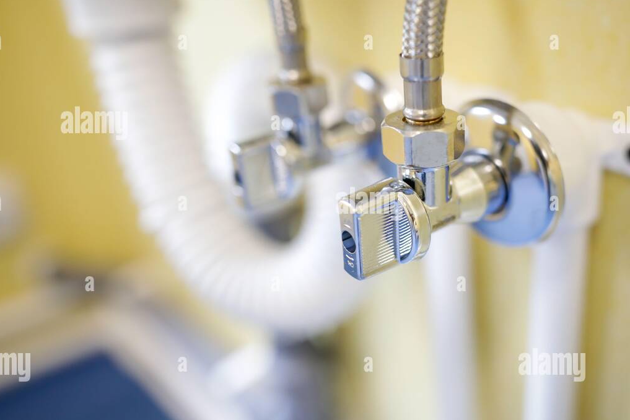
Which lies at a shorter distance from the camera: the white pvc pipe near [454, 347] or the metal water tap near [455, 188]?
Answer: Going with the metal water tap.
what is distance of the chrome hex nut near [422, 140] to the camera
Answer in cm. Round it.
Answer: Around 25 centimeters.
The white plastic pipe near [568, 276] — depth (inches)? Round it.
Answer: Close to 12 inches.
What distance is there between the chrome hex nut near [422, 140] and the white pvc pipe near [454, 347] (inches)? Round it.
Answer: That's roughly 5 inches.
